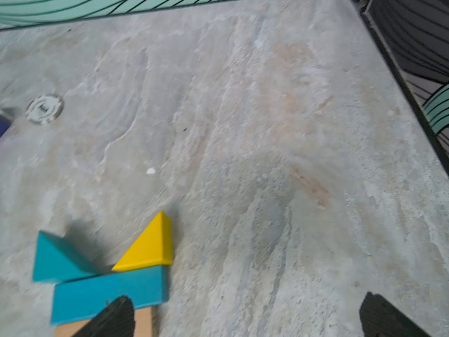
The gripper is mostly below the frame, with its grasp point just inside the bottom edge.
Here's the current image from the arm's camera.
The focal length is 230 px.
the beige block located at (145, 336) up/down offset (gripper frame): Down 3.3 in.
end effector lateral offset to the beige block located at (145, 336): Left 3.0 in.
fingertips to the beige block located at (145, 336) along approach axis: 2.0 in.
